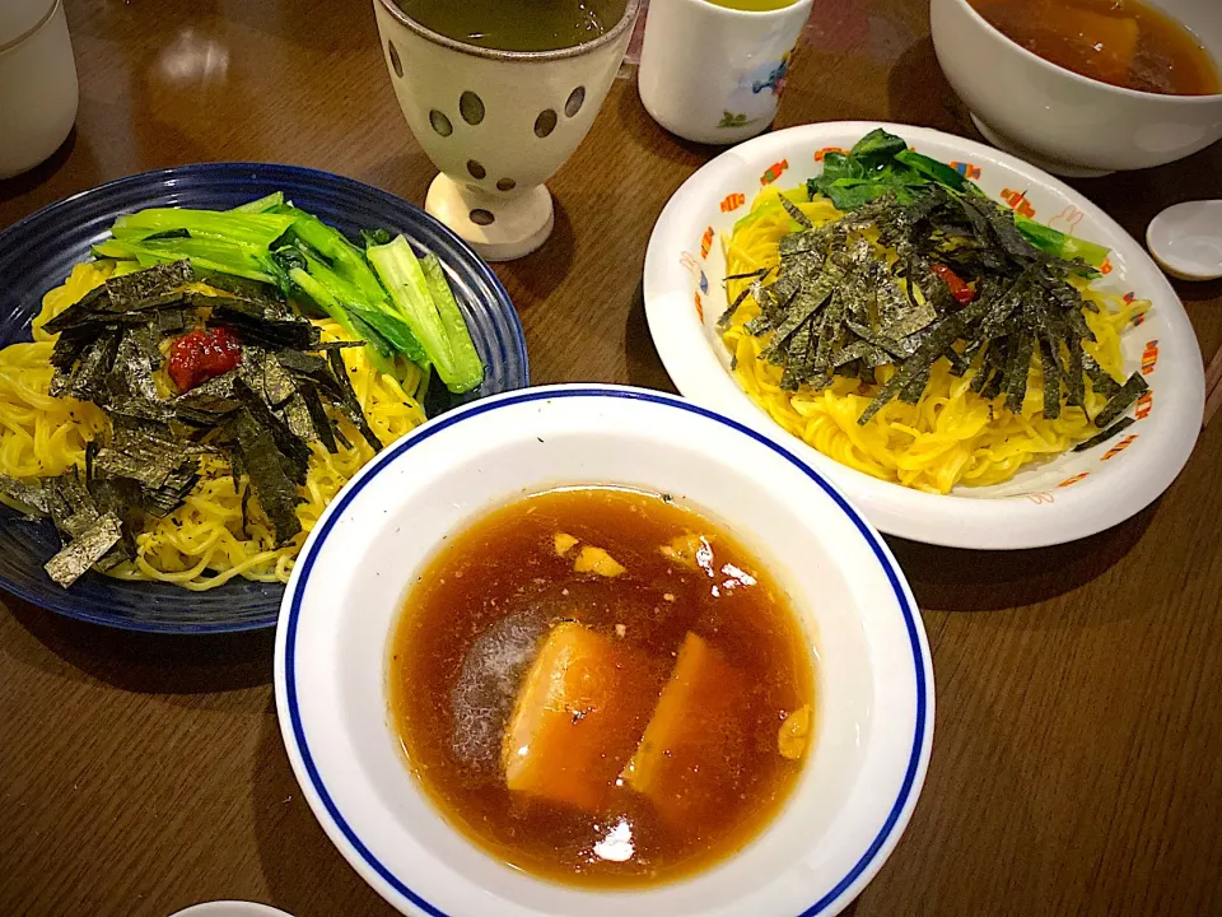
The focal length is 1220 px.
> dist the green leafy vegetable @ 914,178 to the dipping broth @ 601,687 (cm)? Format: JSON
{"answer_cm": 30.0}
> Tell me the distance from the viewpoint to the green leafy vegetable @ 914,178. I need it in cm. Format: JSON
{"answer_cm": 56.0}
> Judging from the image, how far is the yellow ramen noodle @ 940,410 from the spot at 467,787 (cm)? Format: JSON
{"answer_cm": 25.3}
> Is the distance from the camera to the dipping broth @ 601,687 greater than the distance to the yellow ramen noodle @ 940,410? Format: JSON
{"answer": false}
